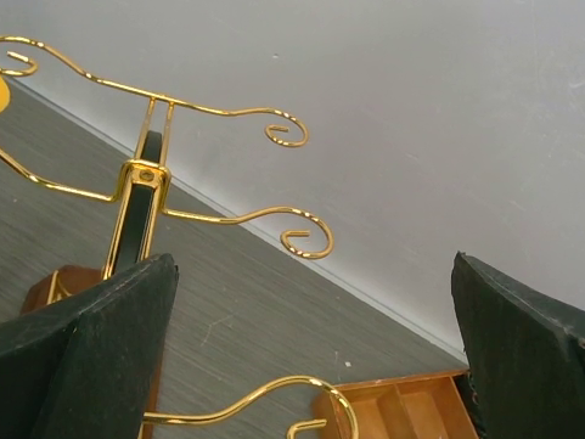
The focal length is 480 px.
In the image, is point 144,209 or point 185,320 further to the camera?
point 185,320

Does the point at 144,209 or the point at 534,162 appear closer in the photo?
the point at 144,209

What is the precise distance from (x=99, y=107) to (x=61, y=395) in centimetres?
66.4

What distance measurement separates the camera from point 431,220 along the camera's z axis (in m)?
0.591

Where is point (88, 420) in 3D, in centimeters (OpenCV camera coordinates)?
(-4.0, 4.0, 9.7)

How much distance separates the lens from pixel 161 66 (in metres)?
0.607

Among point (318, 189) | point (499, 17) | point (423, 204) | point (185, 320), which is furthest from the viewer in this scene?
point (318, 189)

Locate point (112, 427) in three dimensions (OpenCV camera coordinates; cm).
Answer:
(-4.0, 4.6, 10.8)

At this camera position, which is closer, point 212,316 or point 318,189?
point 212,316

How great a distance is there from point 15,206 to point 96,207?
0.283 feet

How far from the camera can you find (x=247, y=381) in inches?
20.77

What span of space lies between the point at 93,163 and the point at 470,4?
49.6cm

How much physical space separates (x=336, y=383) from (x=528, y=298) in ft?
1.641

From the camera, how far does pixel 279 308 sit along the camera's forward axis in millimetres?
608

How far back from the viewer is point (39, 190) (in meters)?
0.585

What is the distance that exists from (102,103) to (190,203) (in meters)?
0.187

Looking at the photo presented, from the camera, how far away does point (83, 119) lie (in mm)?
706

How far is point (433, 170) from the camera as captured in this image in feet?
1.813

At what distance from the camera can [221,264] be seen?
0.619 metres

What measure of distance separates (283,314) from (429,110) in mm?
302

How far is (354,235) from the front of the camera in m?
0.648

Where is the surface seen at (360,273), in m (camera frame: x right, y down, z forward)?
(0.098, 0.076, 0.681)

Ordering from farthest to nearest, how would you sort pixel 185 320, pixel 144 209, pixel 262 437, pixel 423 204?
pixel 423 204 > pixel 185 320 > pixel 262 437 > pixel 144 209
